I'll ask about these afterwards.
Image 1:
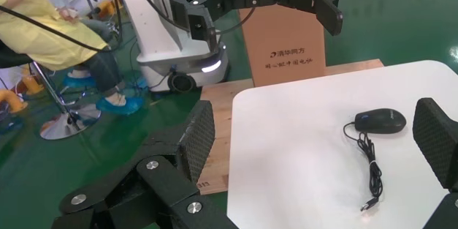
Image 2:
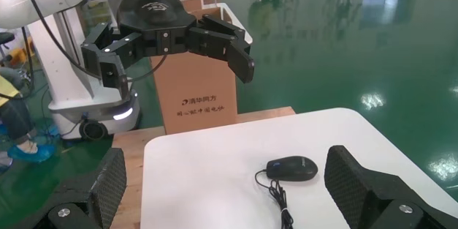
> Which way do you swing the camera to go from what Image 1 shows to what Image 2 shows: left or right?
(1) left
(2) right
2
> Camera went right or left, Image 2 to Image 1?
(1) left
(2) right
1
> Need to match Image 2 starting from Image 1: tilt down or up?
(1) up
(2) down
1
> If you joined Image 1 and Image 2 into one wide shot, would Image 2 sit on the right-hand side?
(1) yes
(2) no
1
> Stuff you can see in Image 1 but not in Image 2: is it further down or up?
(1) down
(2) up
1
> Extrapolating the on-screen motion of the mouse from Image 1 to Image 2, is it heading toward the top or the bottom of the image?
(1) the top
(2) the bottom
2
